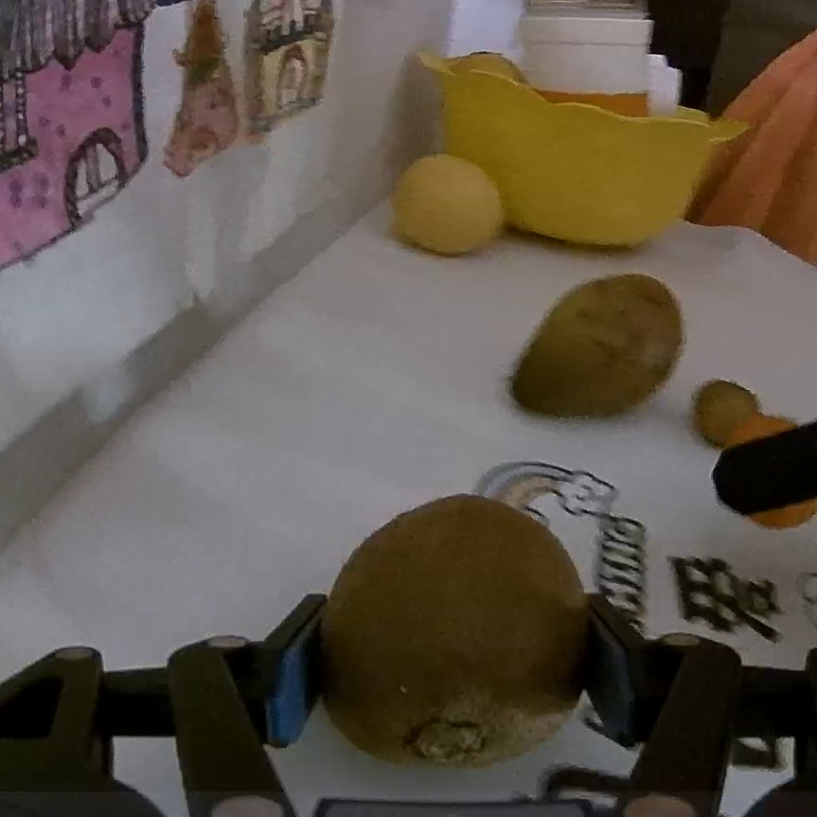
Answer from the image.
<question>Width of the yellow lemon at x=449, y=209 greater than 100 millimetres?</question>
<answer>nope</answer>
